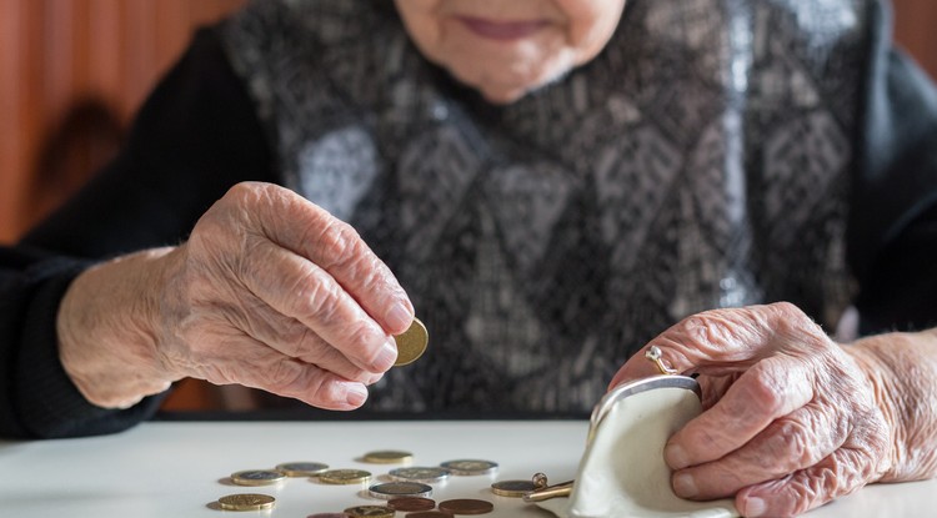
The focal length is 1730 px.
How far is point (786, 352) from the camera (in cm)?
66.4
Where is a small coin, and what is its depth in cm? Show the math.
Location: (399, 489)
Endpoints: (367, 491), (431, 489)
Apparent size = √((431 − 367)² + (491 − 489)²) = 64 px
Real size ≈ 2.5 cm
Depth = focal length × real size ÷ apparent size = 1730 × 2.5 ÷ 64 = 67.6 cm
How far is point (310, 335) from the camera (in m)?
0.66
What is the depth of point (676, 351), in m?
0.65
